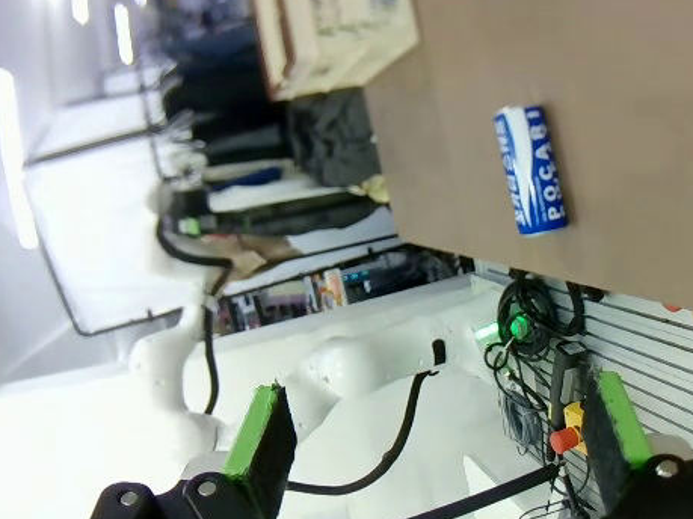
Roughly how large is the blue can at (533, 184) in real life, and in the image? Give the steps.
Actual size: about 12.8 cm
Edges: (517, 108), (544, 232)
Apparent size = sqrt((544 - 517)^2 + (232 - 108)^2) = 127 px
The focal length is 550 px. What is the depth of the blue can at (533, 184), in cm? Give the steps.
Distance = focal length * actual size / apparent size = 550 * 12.8 / 127 = 55.4 cm
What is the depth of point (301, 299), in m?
2.565
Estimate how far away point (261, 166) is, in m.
1.888
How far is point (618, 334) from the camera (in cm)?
75.6
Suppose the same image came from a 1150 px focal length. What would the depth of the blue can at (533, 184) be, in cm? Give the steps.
Distance = focal length * actual size / apparent size = 1150 * 12.8 / 127 = 115.9 cm
